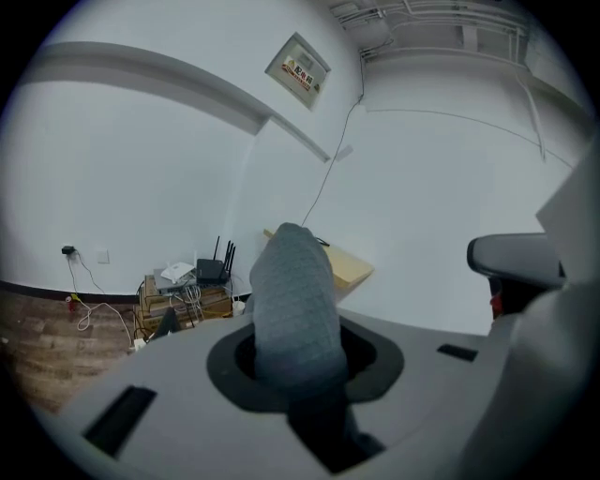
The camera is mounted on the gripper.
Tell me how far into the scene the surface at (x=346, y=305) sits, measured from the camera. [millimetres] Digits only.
1040
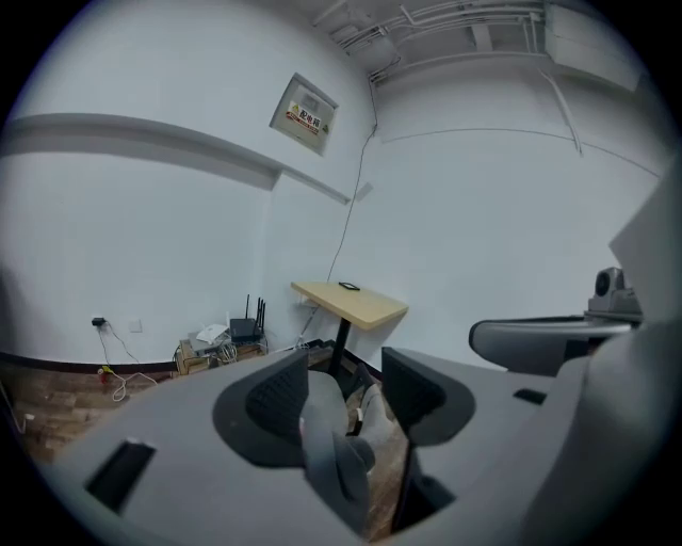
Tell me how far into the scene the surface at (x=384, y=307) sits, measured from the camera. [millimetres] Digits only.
869
